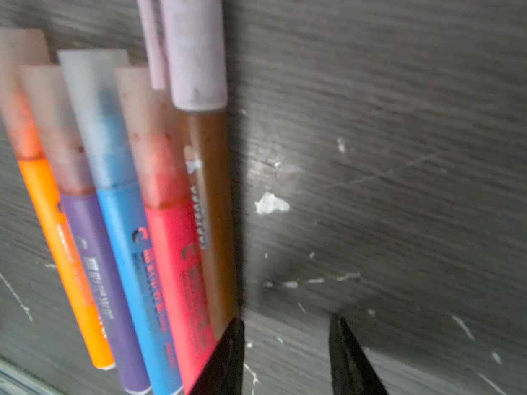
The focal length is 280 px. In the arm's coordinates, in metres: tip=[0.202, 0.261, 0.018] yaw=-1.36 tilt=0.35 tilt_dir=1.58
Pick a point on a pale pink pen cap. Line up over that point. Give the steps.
Pale pink pen cap: at (42, 79)
Spot straight below the gripper: (292, 316)
Error right in the image ≈ -0.066 m
Error up in the image ≈ 0.074 m
Image right, in the arm's axes = (cos(yaw), sin(yaw)) = (cos(-1.36), sin(-1.36)) = (0.209, -0.978)
Image up, in the arm's axes = (-sin(yaw), cos(yaw)) = (0.978, 0.209)
Move = error right * image right + error up * image up = -0.066 * (0.209, -0.978) + 0.074 * (0.978, 0.209) = (0.059, 0.080) m
Target = tip + move = (0.202, 0.261) + (0.059, 0.080) = (0.261, 0.341) m
Distance to move = sqrt(0.059^2 + 0.080^2) = 0.099 m
Lined up before moving (within 0.02 m)? 0.099 >= 0.02, so no
